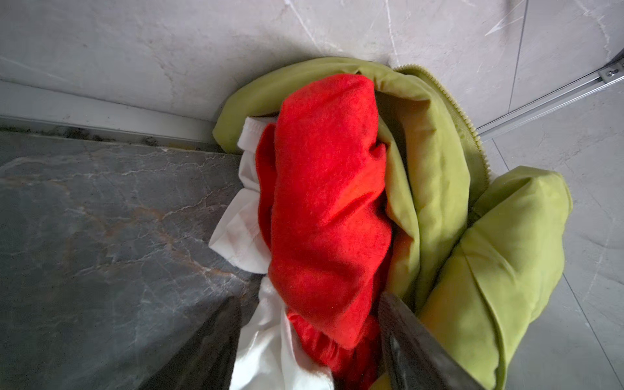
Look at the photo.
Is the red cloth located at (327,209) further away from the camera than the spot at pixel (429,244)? no
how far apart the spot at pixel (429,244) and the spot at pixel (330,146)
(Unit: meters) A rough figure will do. 0.09 meters
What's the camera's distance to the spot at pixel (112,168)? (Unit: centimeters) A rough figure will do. 12 centimeters
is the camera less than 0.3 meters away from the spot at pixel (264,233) yes
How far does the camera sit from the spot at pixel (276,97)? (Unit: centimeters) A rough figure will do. 14 centimeters
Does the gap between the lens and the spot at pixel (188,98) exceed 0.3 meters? no
